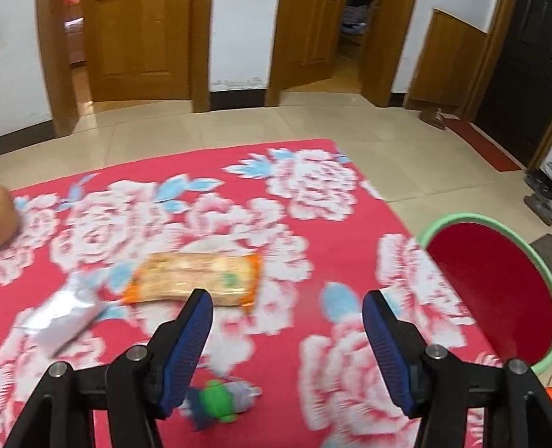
(1) What's the distance to the spot at pixel 280,440 from the camera position, in cm? Leave out the unit.
Solution: 15.0
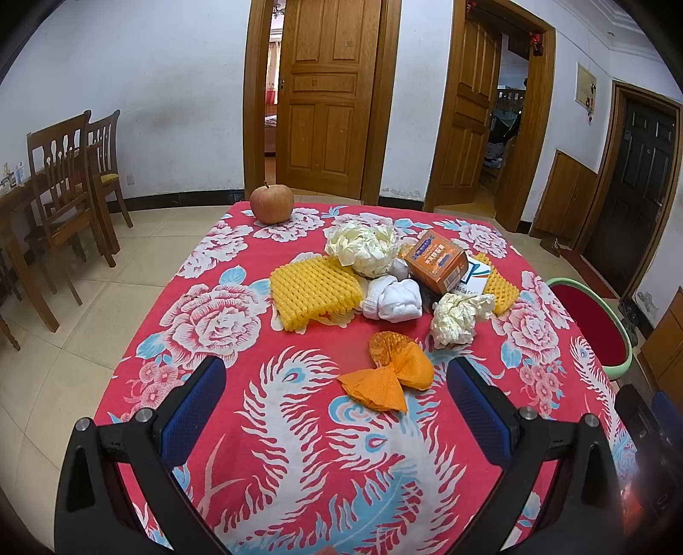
(2) What's the distance to the spot at pixel 442,239 from the camera position, in cm? Leave out the unit.
Solution: 24.8
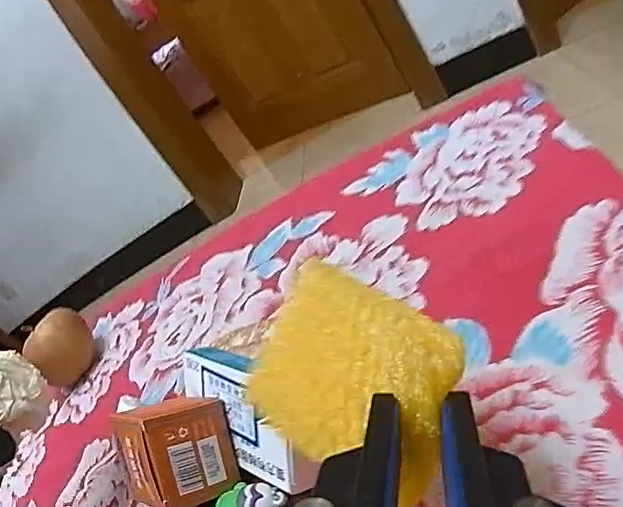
(3) What's the distance to the spot at pixel 314,150 from the camera position, in cm? Leave out the unit.
Solution: 201.2
